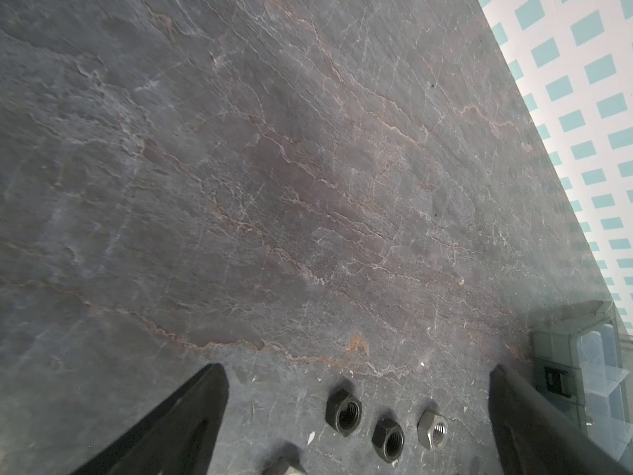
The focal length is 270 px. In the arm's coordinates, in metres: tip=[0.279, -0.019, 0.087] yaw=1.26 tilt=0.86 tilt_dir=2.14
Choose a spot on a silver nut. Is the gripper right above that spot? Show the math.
Silver nut: pixel (432, 424)
Spot straight below the gripper: (271, 340)
Gap right in the picture ≈ 0.130 m
Gap up in the picture ≈ -0.076 m
Picture right, in the arm's axes = (cos(yaw), sin(yaw)) = (cos(1.26), sin(1.26)) = (0.306, 0.952)
Picture up, in the arm's axes = (-sin(yaw), cos(yaw)) = (-0.952, 0.306)
Move = gap right × picture right + gap up × picture up = 0.130 × (0.306, 0.952) + (-0.076) × (-0.952, 0.306) = (0.112, 0.101) m
New position = tip + move = (0.279, -0.019) + (0.112, 0.101) = (0.391, 0.082) m
Distance to move = √(0.112² + 0.101²) = 0.151 m
Lined up (within 0.02 m)? 0.151 ≥ 0.02, so no
